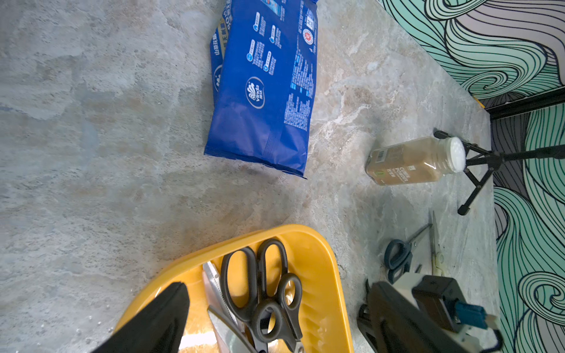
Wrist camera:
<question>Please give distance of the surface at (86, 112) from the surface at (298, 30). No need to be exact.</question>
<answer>21cm</answer>
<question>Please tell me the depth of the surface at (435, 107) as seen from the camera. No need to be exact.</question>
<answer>45cm</answer>
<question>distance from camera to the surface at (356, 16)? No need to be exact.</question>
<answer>33cm</answer>
